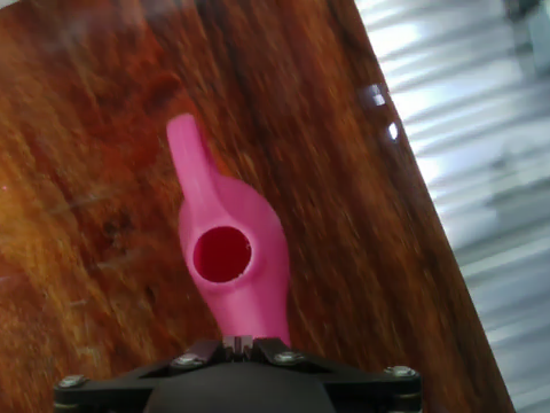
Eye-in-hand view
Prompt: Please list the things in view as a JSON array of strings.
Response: ["pink object with a round opening", "glossy wooden surface", "dark gripper", "pale ridged surface"]

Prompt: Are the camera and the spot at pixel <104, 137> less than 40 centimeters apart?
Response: No.

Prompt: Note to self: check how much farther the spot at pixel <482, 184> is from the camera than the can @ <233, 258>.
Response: About 23.1 centimeters.

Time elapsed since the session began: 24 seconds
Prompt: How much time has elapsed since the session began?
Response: 24 seconds.

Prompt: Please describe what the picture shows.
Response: The picture shows a pink object with a round opening and a long, narrow projection resting on a glossy brown wooden surface, with part of a dark gripper at the bottom edge and a pale, ridged area to the right.

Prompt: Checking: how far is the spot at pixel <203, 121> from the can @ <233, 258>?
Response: About 26.1 centimeters.

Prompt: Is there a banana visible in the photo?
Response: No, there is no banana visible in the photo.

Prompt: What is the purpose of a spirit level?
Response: A spirit level is used to check whether a surface is horizontal or vertical.

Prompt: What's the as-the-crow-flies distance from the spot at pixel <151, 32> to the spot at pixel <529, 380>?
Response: About 57.6 centimeters.

